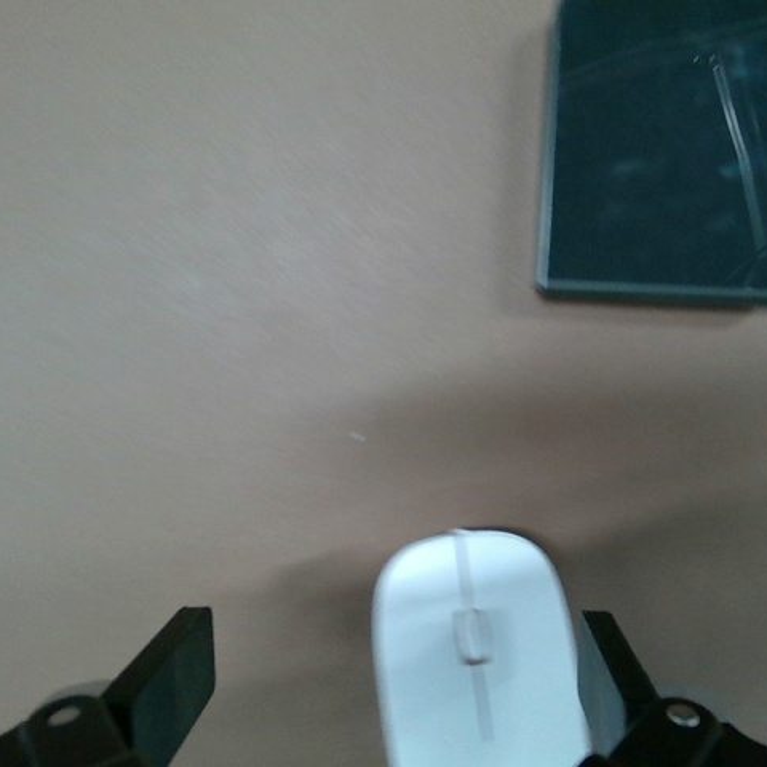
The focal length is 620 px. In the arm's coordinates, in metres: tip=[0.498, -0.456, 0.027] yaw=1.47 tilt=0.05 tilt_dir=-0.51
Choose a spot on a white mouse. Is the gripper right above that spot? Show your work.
White mouse: at (475, 655)
Spot straight below the gripper: (403, 586)
Offset right in the image ≈ 0.021 m
Offset up in the image ≈ -0.019 m
Image right, in the arm's axes = (cos(yaw), sin(yaw)) = (cos(1.47), sin(1.47)) = (0.101, 0.995)
Image up, in the arm's axes = (-sin(yaw), cos(yaw)) = (-0.995, 0.101)
Move = offset right × image right + offset up × image up = 0.021 × (0.101, 0.995) + (-0.019) × (-0.995, 0.101) = (0.021, 0.019) m
New position = tip + move = (0.498, -0.456) + (0.021, 0.019) = (0.519, -0.437) m
Length of the move = √(0.021² + 0.019²) = 0.028 m
Lined up (within 0.02 m)? 0.028 ≥ 0.02, so no
